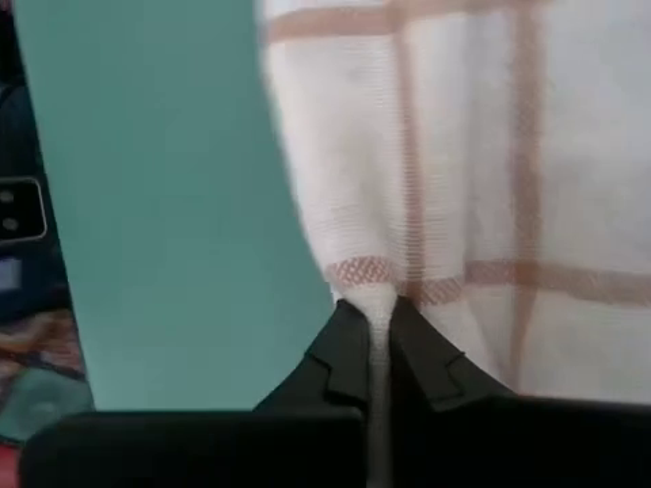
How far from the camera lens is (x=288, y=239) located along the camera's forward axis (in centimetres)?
19.4

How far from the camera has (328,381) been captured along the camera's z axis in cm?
6.5

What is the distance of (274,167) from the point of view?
0.195 metres

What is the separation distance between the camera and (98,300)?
324 mm

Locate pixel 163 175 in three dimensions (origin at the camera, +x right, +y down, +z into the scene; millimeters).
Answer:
(-94, -40, 253)

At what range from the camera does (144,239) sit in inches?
10.72

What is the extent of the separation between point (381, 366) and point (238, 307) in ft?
0.471

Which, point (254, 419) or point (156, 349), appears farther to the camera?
point (156, 349)

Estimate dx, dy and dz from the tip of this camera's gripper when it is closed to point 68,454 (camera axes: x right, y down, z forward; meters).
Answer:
(-0.029, -0.002, -0.075)

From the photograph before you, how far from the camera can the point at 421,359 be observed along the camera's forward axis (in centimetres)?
7.3

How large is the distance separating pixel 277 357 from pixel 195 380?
7.2cm

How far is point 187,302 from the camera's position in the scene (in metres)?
0.248

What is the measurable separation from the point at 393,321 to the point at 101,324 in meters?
0.300

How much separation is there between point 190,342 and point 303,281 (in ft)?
0.323

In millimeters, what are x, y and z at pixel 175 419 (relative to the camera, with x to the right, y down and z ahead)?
(-12, 14, 34)

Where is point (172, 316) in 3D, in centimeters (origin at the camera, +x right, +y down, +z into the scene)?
(-9.1, 4.3, 26.0)

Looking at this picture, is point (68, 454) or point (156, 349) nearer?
point (68, 454)

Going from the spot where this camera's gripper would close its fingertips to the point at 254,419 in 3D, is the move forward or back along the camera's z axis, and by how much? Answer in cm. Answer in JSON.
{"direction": "back", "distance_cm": 7.5}

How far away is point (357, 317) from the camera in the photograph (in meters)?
0.092

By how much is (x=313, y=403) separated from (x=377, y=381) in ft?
0.108

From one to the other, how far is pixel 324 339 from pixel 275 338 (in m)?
0.129

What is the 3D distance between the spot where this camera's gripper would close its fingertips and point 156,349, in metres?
0.208

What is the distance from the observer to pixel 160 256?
0.263 m
